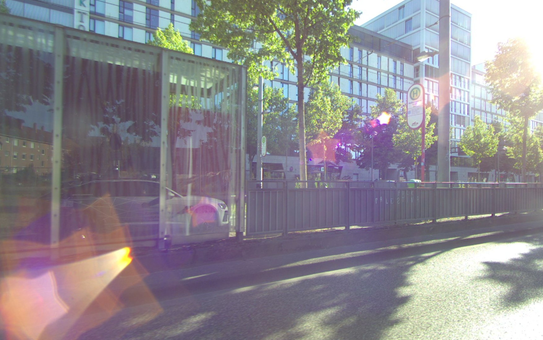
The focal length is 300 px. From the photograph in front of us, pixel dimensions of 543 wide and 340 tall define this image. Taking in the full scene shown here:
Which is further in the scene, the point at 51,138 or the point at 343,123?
the point at 343,123

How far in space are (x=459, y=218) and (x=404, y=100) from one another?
332cm

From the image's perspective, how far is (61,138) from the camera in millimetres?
3788

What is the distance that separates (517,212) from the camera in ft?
30.5

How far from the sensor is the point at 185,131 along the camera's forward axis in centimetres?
460

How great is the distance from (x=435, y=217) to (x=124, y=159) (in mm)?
6970

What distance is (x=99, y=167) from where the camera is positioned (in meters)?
4.04

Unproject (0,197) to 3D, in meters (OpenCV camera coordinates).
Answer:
(-3.03, 0.30, 3.48)

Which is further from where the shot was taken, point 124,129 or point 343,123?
point 343,123

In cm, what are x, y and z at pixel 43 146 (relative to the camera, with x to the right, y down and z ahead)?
(-270, -27, 368)

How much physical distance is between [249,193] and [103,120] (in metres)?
2.27

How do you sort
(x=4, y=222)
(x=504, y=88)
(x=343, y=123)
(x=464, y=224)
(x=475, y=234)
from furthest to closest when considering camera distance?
1. (x=343, y=123)
2. (x=504, y=88)
3. (x=464, y=224)
4. (x=475, y=234)
5. (x=4, y=222)

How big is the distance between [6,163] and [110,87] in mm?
1425

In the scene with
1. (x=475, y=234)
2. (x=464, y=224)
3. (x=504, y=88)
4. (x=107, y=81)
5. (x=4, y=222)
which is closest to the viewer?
(x=4, y=222)

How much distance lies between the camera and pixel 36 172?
145 inches

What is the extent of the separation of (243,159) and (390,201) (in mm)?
3694

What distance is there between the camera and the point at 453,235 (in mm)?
6662

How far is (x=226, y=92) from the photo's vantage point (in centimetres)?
511

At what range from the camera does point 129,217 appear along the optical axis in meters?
4.16

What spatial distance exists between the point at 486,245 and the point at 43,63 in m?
8.35

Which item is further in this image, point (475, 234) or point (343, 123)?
point (343, 123)

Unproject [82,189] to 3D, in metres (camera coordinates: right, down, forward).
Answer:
(-2.41, 0.23, 3.94)

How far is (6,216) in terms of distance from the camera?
361cm
